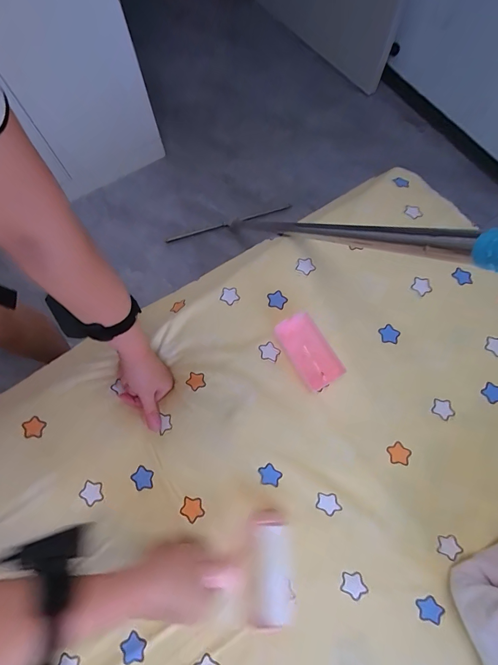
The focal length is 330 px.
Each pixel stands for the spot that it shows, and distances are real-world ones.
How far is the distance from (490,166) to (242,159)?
838 millimetres

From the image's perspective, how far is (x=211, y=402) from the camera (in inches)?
19.37

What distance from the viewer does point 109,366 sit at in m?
0.523

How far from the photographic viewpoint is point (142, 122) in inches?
41.06

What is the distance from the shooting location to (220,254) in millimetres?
1173

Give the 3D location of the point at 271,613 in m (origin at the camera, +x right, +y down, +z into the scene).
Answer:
(0.027, 0.340, 0.402)

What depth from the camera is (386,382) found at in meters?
0.489

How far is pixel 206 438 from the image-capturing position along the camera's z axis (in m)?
0.477

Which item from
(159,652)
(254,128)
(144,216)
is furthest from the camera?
(254,128)

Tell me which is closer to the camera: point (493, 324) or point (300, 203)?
point (493, 324)

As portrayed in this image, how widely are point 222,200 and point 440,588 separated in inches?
45.99

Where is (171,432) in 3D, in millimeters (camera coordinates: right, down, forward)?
(-113, 146, 485)

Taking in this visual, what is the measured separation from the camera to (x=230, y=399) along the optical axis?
49.0cm

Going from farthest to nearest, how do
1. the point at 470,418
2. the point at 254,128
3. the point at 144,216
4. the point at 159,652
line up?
the point at 254,128 > the point at 144,216 > the point at 470,418 > the point at 159,652

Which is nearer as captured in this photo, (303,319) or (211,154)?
(303,319)

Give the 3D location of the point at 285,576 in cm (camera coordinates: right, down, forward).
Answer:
(4.6, 30.6, 41.6)

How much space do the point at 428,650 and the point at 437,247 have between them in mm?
467

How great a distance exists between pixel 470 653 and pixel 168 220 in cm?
120.8

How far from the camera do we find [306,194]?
3.798 ft

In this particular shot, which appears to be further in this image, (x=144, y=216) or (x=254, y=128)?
(x=254, y=128)

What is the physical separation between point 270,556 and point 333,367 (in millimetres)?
257

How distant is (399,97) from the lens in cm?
115.6

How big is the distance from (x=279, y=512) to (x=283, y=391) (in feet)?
0.519
